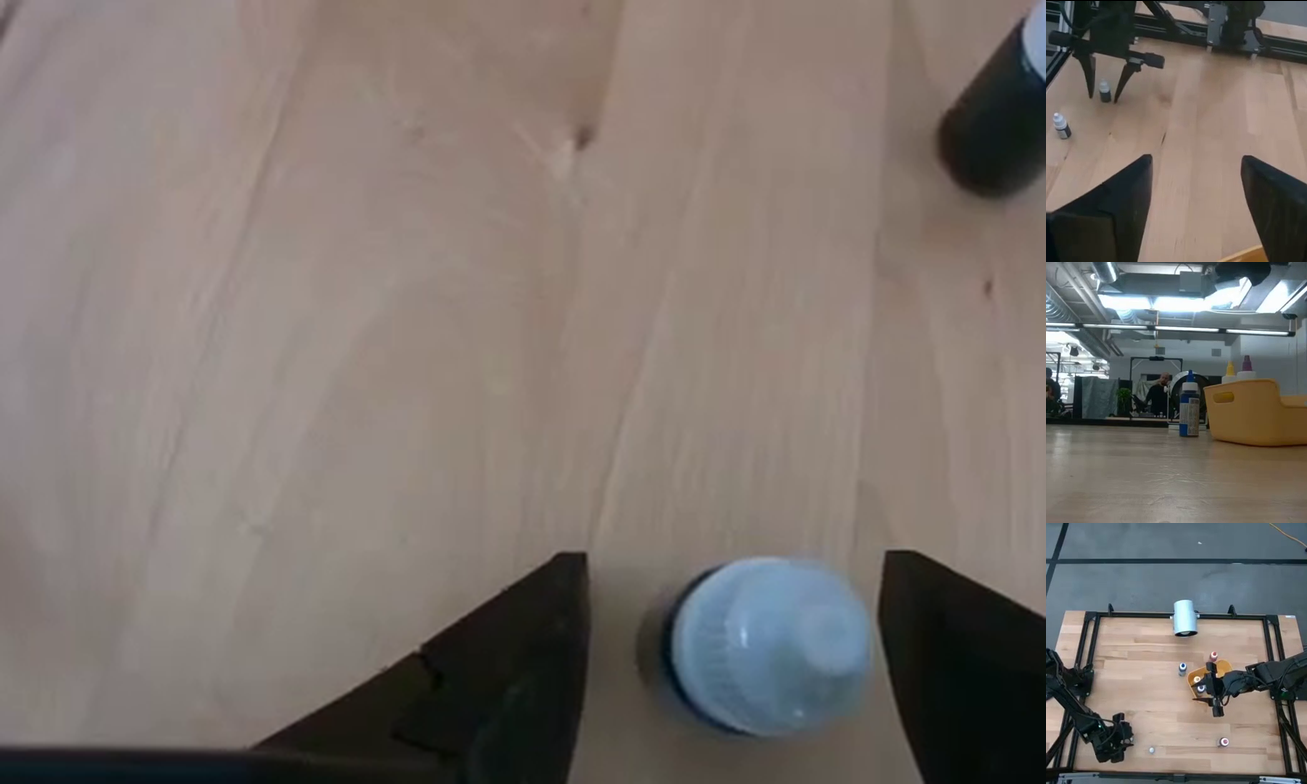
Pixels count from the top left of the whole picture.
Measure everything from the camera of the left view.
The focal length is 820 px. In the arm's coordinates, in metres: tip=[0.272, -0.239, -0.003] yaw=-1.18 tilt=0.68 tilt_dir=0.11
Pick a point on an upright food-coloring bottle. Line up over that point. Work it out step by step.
Upright food-coloring bottle: pixel (760, 646)
Spot straight below the gripper: (711, 589)
Offset right in the picture: about -0.006 m, after correcting for the viewing angle (in raw pixels, the point is right of the landing spot)
Offset up in the picture: about -0.009 m
Picture right, in the arm's axes = (cos(yaw), sin(yaw)) = (cos(-1.18), sin(-1.18)) = (0.381, -0.925)
Picture up, in the arm's axes = (-sin(yaw), cos(yaw)) = (0.925, 0.381)
Move = offset right * picture right + offset up * picture up = -0.006 * (0.381, -0.925) + (-0.009) * (0.925, 0.381) = (-0.011, 0.002) m
New position = tip + move = (0.272, -0.239) + (-0.011, 0.002) = (0.261, -0.237) m
Length of the move = sqrt((-0.011)^2 + 0.002^2) = 0.011 m
Lined up before moving (within 0.02 m)? 0.011 < 0.02, so yes
